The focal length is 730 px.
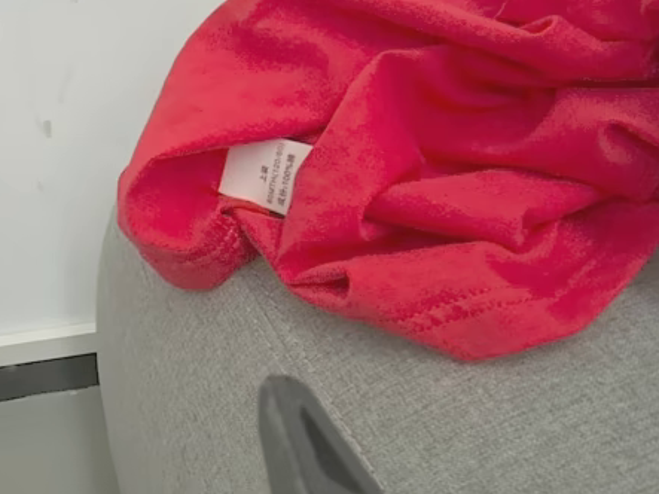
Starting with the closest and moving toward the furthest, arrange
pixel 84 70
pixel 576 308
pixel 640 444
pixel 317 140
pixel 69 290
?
pixel 640 444
pixel 576 308
pixel 317 140
pixel 84 70
pixel 69 290

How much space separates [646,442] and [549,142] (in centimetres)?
9.1

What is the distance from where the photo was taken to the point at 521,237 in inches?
8.64

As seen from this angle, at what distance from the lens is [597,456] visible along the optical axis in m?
0.182

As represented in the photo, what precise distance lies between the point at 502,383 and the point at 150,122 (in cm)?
15.0

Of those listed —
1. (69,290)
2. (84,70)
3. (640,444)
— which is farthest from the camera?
(69,290)

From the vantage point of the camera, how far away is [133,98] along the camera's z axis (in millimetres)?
507

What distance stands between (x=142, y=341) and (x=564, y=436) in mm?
178

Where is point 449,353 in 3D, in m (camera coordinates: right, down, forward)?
(0.032, 0.029, 0.205)

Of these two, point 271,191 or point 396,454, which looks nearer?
point 396,454

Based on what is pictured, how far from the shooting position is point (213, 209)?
259 millimetres

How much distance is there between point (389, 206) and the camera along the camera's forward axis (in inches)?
9.01

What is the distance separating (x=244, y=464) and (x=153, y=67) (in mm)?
350

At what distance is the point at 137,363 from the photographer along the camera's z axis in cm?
30.9

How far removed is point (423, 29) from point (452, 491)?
14.1 cm

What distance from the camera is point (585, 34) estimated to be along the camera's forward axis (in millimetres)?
234

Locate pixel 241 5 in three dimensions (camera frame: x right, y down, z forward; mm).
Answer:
(-32, -86, 281)

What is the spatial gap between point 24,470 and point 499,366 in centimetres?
45.7

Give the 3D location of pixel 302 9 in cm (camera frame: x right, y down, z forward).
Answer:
(-1.0, -7.9, 26.9)

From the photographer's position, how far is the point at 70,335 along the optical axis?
57.2 centimetres

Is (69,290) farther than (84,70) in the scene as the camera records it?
Yes

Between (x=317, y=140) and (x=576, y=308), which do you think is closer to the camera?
(x=576, y=308)

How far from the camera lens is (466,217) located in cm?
22.3
